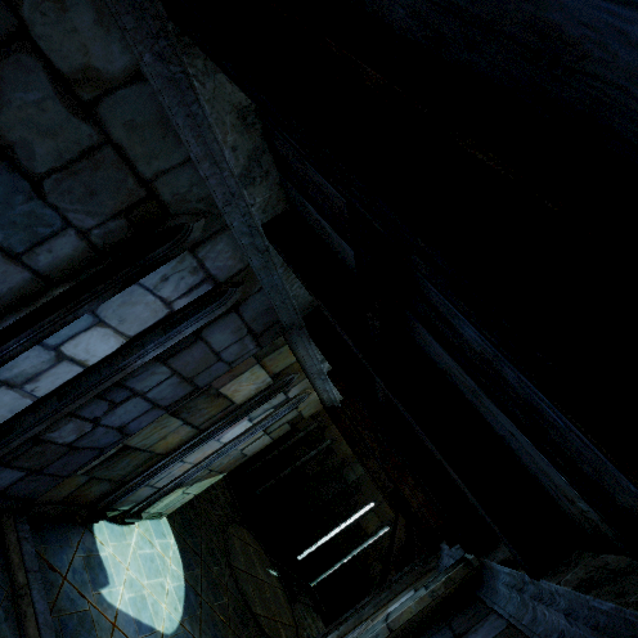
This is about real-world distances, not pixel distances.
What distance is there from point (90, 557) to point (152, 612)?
1.36 meters

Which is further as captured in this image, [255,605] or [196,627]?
[255,605]

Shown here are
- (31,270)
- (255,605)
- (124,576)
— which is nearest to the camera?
(31,270)

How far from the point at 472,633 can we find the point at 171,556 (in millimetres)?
6538

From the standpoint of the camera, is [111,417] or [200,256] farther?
[111,417]

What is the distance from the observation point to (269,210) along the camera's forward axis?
129 inches

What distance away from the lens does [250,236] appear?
352cm

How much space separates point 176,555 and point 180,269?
6.57 meters

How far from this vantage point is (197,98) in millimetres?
2363

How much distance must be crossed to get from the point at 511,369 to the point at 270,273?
8.87ft

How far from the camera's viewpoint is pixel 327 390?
743 centimetres

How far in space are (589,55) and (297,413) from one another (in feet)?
24.3

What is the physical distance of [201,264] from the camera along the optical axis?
3520 mm

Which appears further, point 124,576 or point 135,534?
point 135,534

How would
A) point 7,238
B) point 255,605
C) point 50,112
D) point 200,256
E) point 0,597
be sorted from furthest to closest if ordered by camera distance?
point 255,605
point 0,597
point 200,256
point 7,238
point 50,112

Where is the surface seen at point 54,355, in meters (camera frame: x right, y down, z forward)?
(-2.17, 0.30, 3.30)

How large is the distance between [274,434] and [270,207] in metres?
5.58

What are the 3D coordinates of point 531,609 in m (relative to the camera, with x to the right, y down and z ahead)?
(1.08, 1.48, 2.13)

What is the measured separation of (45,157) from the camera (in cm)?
224

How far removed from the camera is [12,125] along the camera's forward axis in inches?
80.6

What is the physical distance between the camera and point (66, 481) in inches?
192

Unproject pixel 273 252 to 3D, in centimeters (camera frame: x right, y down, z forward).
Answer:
(-42, -59, 368)

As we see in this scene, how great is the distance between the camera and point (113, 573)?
226 inches
